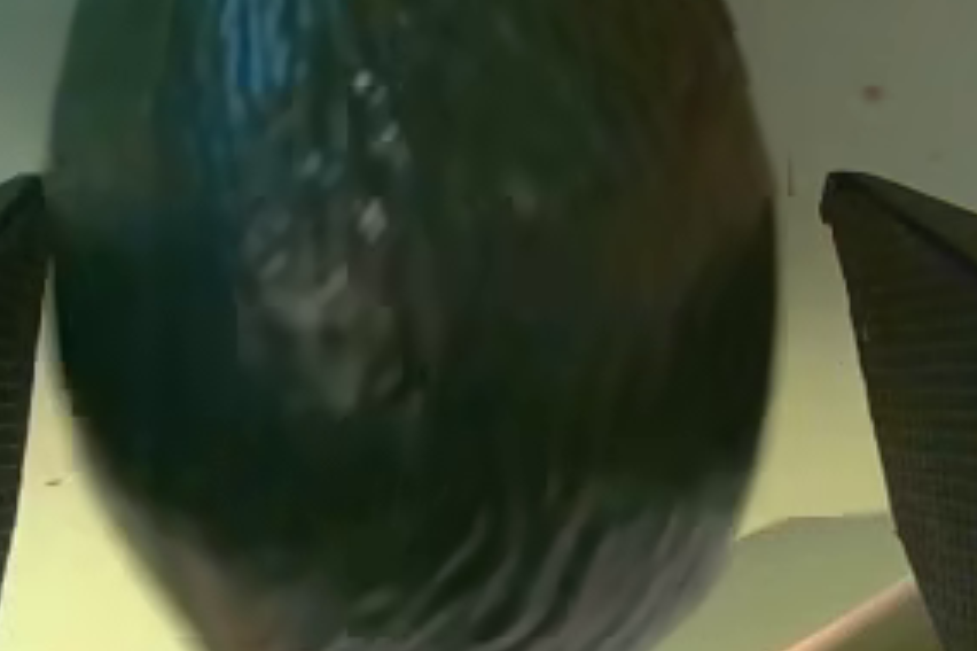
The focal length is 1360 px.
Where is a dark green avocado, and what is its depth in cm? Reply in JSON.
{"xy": [411, 218], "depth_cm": 9.4}
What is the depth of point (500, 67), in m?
0.09
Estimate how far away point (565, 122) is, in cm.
9.4
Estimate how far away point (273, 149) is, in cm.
9.5
